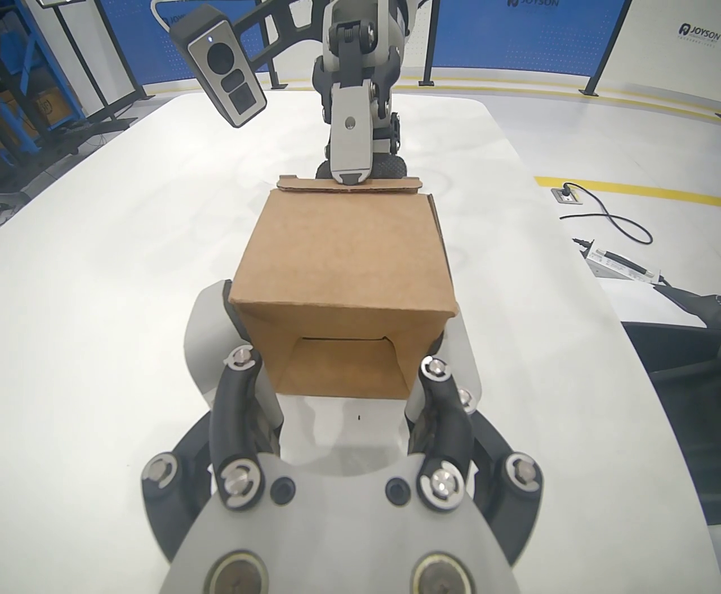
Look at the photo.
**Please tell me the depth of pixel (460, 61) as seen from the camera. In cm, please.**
approximately 223.8 centimetres

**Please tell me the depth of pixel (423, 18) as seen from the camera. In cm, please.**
approximately 204.0 centimetres

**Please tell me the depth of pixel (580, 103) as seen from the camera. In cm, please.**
approximately 207.3 centimetres

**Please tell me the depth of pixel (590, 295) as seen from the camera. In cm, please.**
approximately 19.6 centimetres

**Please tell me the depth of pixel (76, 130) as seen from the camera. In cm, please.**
approximately 176.0 centimetres

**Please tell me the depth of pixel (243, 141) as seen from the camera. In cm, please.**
approximately 36.9 centimetres

